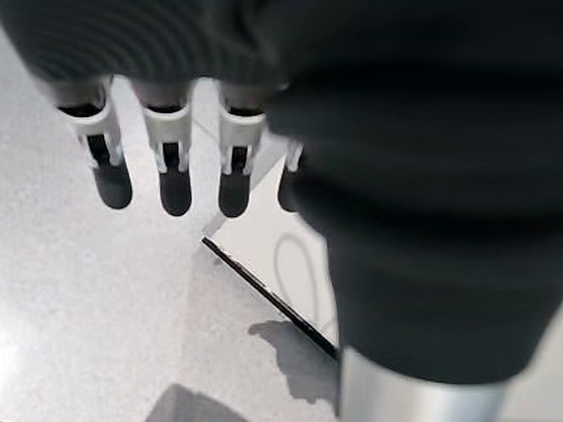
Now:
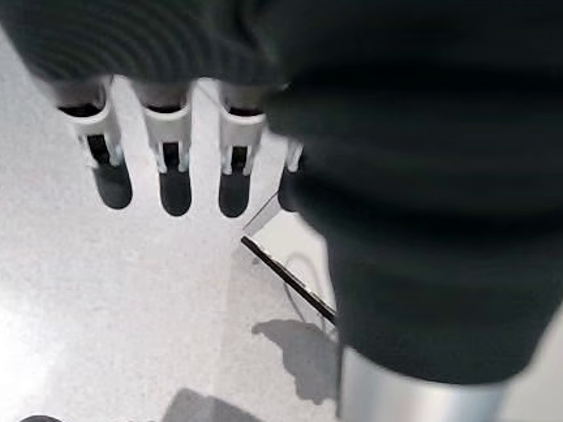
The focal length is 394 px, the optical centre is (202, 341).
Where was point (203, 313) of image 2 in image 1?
[163, 313]
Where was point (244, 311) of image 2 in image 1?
[205, 312]
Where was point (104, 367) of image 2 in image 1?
[60, 370]
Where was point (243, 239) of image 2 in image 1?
[203, 239]
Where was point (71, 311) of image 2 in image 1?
[25, 314]
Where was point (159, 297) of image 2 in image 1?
[117, 298]
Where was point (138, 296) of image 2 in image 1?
[96, 297]
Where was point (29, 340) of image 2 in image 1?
out of view
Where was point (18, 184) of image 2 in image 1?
out of view
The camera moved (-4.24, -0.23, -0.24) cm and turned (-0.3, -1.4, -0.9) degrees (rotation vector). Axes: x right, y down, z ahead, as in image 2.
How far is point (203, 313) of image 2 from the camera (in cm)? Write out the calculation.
Same point in image 1: (163, 313)
Lens distortion: small
With the camera's turn undone = (163, 313) rotated by (0.3, 1.4, 0.9) degrees = (173, 310)
Parallax in x = 173 - 203 = -30 px
Pixels from centre = 173 - 202 = -29 px
Depth = (focal length * move right - pixels from centre * move ahead) / parallax = (394 * (-4.24) - (-29) * (-0.24)) / (-30) = (-1670.56 - 6.96) / (-30) = -1677.52 / (-30) = 55.9 cm
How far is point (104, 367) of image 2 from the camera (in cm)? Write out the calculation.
Same point in image 1: (60, 370)
Lens distortion: small
With the camera's turn undone = (60, 370) rotated by (0.3, 1.4, 0.9) degrees = (70, 366)
Parallax in x = 70 - 104 = -34 px
Pixels from centre = 70 - 202 = -132 px
Depth = (focal length * move right - pixels from centre * move ahead) / parallax = (394 * (-4.24) - (-132) * (-0.24)) / (-34) = (-1670.56 - 31.68) / (-34) = -1702.24 / (-34) = 50.1 cm
